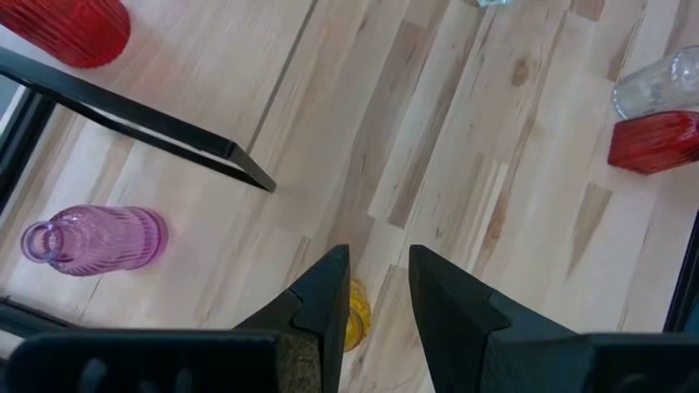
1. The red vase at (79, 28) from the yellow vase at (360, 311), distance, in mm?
approximately 271 mm
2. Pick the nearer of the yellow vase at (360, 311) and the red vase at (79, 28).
the red vase
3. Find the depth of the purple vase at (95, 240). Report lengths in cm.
approximately 28.4 cm
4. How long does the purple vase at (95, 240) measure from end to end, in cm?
approximately 12.8 cm
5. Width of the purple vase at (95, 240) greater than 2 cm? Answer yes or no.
yes
